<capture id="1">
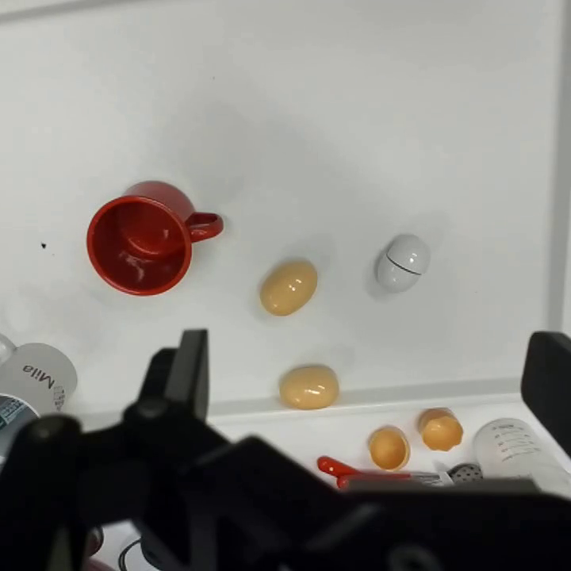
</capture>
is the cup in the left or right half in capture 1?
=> left
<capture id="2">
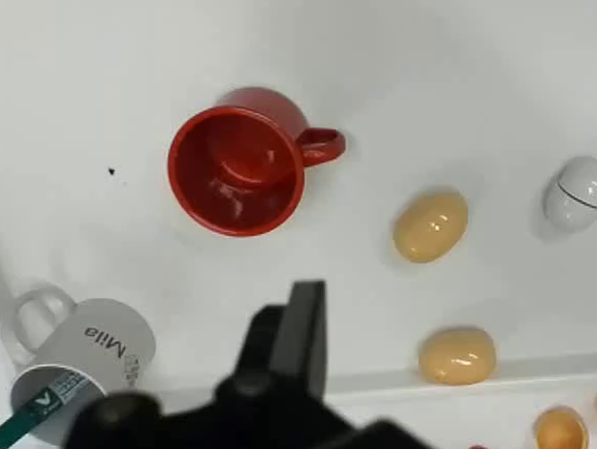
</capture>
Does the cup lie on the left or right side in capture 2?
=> left
